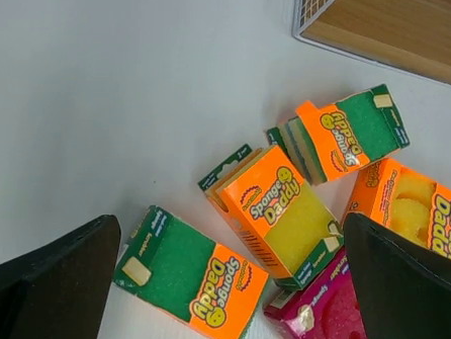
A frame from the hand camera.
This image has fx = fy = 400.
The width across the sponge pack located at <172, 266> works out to 2.6 inches.
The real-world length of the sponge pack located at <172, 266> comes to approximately 4.7 inches.
